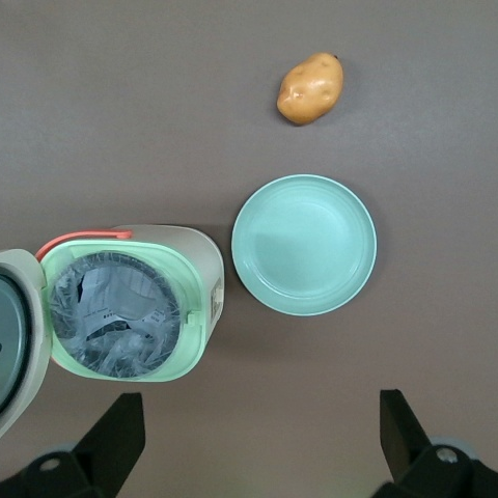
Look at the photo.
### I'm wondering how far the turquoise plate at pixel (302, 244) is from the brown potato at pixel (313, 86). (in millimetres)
210 millimetres

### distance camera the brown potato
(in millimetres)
480 millimetres

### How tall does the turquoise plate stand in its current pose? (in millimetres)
17 millimetres

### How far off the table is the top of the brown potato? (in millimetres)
55 millimetres

